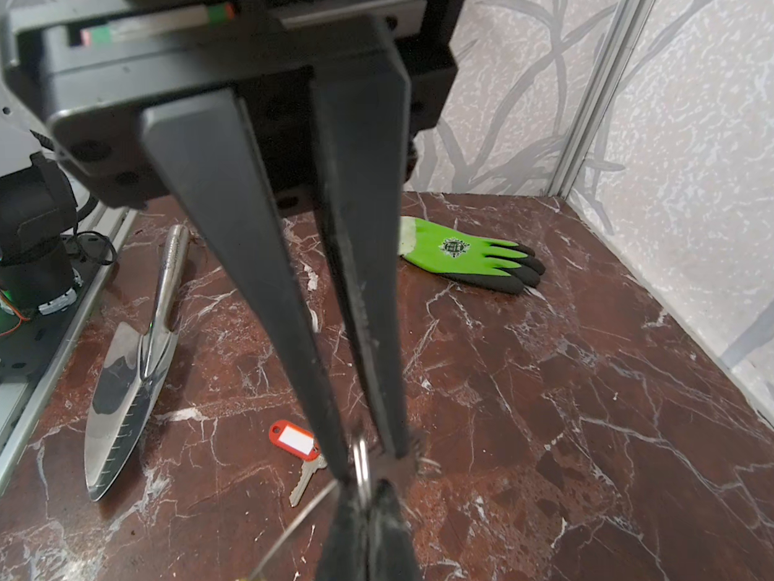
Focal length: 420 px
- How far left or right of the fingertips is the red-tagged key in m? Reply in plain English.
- Close to 0.061 m to the left.
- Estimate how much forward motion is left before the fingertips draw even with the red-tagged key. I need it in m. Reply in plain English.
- 0.198 m more.
